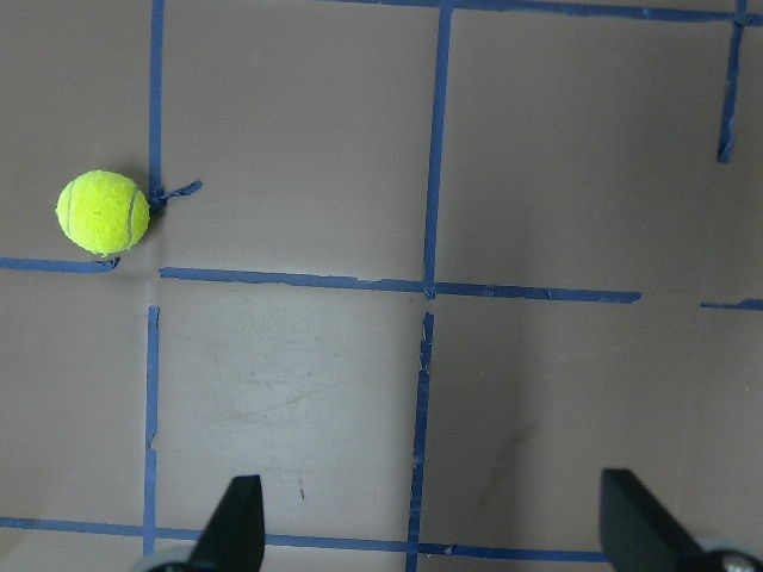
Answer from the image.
(1) distance left right from fingers to the tennis ball? A rough figure will do.
Solution: 228 millimetres to the left to line up with the tennis ball.
(2) Along the approach direction, how far is the tennis ball past the fingertips? A rough figure will do.
Solution: 266 millimetres forward.
